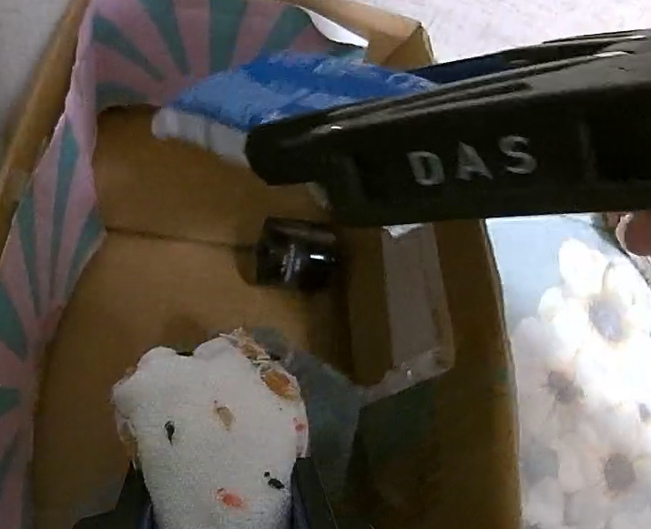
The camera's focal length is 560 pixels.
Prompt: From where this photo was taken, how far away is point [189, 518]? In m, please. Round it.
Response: 0.10

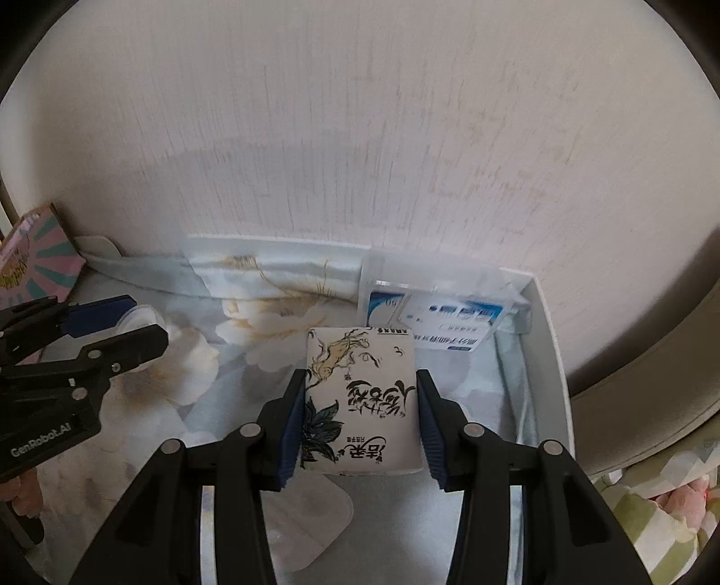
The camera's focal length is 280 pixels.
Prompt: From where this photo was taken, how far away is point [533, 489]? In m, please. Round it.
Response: 0.05

